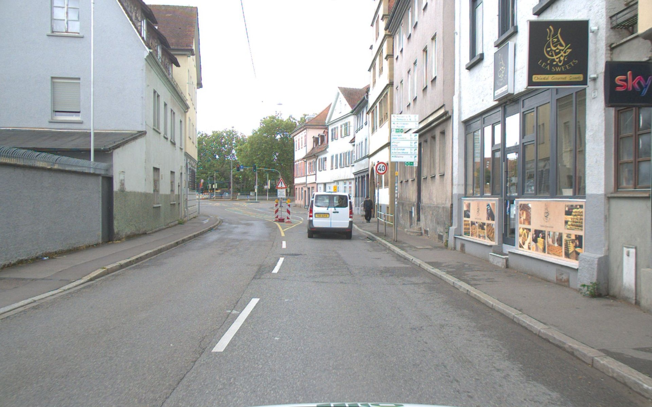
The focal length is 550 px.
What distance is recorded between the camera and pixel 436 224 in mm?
20008

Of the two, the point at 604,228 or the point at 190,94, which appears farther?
the point at 190,94

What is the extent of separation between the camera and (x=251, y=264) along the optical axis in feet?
44.0

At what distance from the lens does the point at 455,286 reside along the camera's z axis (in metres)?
10.6

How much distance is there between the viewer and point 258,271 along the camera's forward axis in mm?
12065

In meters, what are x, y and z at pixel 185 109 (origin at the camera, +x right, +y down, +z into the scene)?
(-9.34, -5.54, 35.25)

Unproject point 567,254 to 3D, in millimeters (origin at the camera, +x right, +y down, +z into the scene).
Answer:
(4222, 922, 9786)

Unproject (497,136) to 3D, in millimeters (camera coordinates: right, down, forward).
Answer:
(4220, -1551, 13939)

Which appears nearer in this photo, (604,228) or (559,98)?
(604,228)

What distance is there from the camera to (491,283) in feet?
33.0

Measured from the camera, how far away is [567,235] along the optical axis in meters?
9.74

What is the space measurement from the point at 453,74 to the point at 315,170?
55.4 meters

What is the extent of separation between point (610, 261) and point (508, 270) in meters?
3.52

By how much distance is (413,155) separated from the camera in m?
20.3

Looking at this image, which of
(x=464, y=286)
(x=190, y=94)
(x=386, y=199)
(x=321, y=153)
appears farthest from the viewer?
(x=321, y=153)

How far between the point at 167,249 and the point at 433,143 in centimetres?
1032

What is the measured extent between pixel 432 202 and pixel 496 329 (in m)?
13.9

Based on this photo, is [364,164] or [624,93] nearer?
[624,93]

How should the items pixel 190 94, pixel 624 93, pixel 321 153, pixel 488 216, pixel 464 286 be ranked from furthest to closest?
pixel 321 153, pixel 190 94, pixel 488 216, pixel 464 286, pixel 624 93

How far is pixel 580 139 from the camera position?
9640mm

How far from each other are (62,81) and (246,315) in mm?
17976

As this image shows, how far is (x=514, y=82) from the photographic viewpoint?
39.7ft

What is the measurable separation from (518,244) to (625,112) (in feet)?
14.8
